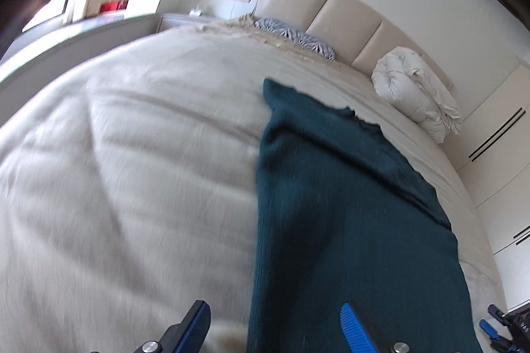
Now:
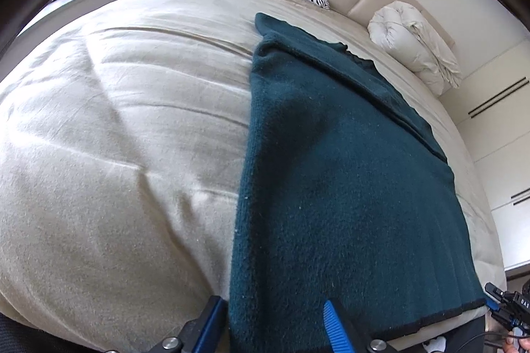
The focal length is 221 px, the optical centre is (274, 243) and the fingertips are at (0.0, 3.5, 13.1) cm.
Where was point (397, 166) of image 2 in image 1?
[402, 257]
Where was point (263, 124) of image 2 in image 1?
[270, 252]
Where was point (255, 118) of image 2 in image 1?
[261, 244]
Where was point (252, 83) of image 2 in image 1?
[258, 190]
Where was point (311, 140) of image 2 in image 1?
[317, 255]
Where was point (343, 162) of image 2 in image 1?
[348, 274]
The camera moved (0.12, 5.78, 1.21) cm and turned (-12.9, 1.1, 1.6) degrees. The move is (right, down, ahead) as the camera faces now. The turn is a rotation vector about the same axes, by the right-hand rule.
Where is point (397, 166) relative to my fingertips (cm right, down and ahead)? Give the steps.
In image 1: (402, 257)
Lens distortion: too large to triangulate
Estimated depth: about 24.6 cm
Right of the camera: about 16.3 cm
Down from the camera: about -10.2 cm
From the fingertips = (right, down, depth) - fingertips = (16.3, -10.2, 24.6) - (0.0, 3.5, 13.1) = (16.3, -13.7, 11.5) cm
Between the fingers? no
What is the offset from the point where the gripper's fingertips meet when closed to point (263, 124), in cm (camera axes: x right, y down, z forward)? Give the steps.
In image 1: (270, 252)
Lens distortion: too large to triangulate
Estimated depth: about 15.2 cm
Right of the camera: about -0.8 cm
Down from the camera: about -9.1 cm
From the fingertips = (right, down, depth) - fingertips = (-0.8, -9.1, 15.2) - (0.0, 3.5, 13.1) = (-0.8, -12.6, 2.1) cm
Between the fingers? no
